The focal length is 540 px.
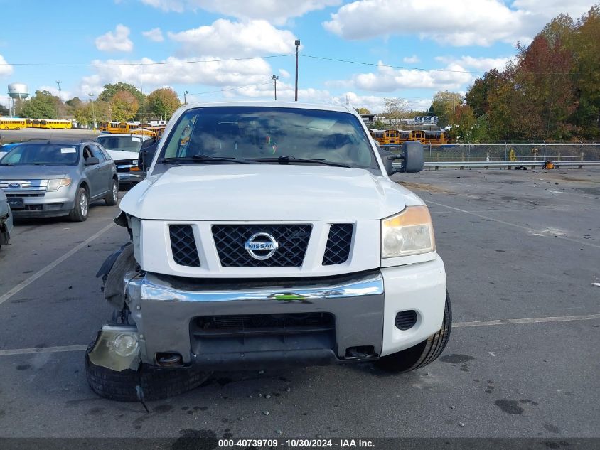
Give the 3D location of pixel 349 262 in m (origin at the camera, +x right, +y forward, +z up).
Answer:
(0.27, 2.91, -0.21)

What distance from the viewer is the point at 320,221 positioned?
2.88m

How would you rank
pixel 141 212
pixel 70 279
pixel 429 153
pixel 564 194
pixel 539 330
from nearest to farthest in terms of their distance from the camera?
pixel 141 212
pixel 539 330
pixel 70 279
pixel 564 194
pixel 429 153

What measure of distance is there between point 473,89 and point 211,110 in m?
66.7

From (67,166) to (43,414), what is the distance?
869 centimetres

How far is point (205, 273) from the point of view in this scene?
2816 mm

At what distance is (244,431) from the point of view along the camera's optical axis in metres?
3.03

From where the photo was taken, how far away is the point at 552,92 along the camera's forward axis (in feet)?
150

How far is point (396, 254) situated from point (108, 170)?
1124 cm

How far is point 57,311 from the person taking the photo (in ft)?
16.9

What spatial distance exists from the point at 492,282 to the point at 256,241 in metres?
4.24

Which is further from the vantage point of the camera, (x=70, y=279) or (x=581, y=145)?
(x=581, y=145)

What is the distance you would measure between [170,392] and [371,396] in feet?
4.23

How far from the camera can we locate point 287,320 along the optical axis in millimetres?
2918

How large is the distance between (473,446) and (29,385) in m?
2.84

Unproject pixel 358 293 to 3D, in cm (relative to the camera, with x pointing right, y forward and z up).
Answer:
(31, 282, -36)

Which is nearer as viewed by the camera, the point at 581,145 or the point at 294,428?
the point at 294,428

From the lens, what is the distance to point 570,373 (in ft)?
12.5

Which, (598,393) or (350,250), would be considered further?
(598,393)

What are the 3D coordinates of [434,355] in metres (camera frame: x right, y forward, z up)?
(0.88, 3.51, -0.85)

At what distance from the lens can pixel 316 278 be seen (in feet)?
9.58

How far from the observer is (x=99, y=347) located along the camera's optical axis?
3161 mm

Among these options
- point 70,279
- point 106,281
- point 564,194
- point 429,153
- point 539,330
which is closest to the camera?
point 106,281
